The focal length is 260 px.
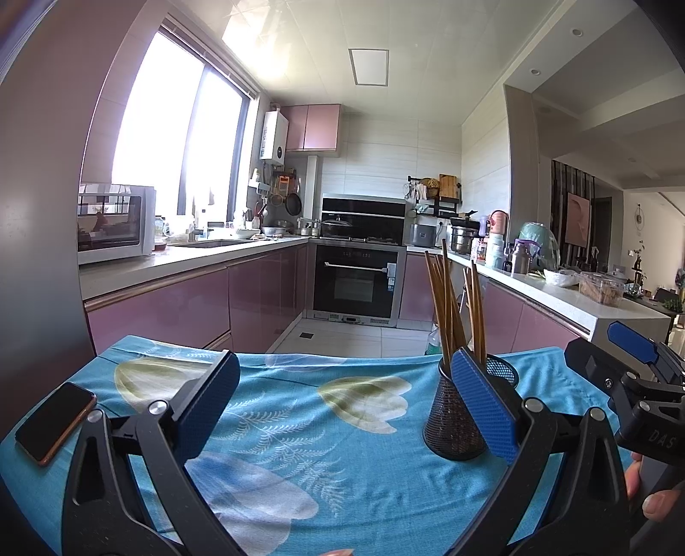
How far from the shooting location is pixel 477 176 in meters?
2.16

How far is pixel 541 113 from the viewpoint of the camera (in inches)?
71.76

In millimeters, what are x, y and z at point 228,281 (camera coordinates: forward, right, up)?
(1123, -533, -22)

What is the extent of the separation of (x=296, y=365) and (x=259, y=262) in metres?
1.18

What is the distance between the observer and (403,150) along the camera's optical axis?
270.0 cm

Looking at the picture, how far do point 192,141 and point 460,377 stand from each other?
82.91 inches

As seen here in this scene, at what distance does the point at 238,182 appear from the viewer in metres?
2.25

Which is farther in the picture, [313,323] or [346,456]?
[313,323]

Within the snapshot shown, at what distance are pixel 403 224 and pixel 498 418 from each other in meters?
2.78

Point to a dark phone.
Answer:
(55, 421)

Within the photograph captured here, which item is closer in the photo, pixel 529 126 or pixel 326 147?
pixel 529 126

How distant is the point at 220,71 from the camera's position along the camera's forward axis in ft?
4.73

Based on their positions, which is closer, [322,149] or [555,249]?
[555,249]

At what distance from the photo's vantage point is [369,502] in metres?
0.17

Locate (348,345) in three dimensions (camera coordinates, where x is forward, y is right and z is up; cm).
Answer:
(209.5, 2.5, -55.7)

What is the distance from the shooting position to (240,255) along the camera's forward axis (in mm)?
1212

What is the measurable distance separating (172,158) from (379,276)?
1.99 m

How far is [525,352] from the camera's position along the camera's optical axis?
463mm
